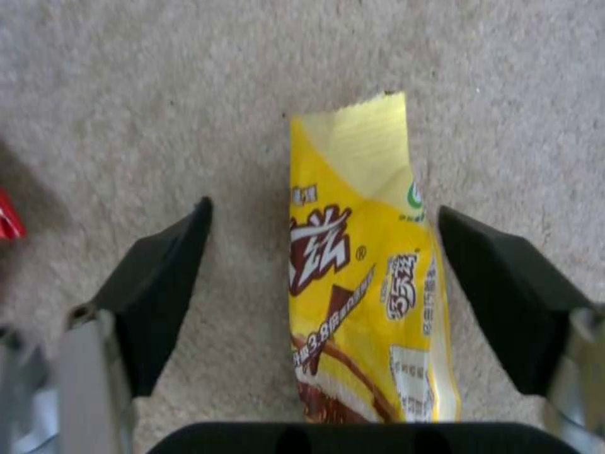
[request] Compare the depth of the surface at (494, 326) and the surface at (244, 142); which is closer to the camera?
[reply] The surface at (494, 326).
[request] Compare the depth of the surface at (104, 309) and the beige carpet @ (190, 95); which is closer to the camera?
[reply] The surface at (104, 309).
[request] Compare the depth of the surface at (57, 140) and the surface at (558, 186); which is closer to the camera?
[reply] The surface at (57, 140).
